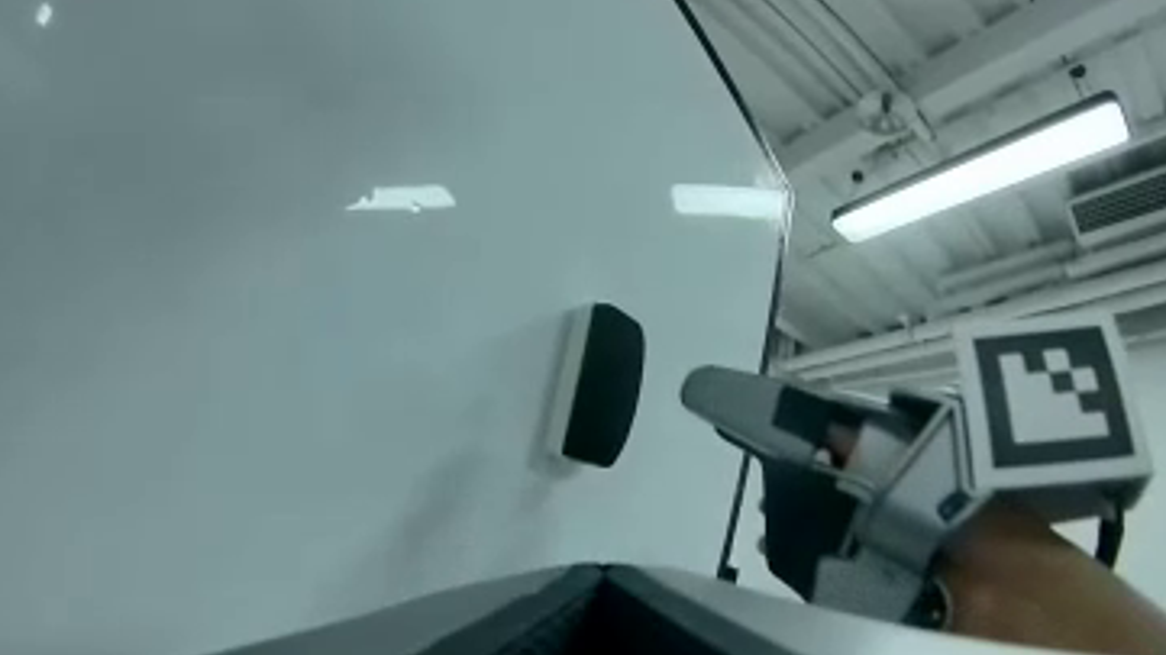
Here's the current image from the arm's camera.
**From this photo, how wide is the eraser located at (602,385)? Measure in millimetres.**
Around 60 mm.

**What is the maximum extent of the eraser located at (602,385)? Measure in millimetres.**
Around 110 mm.

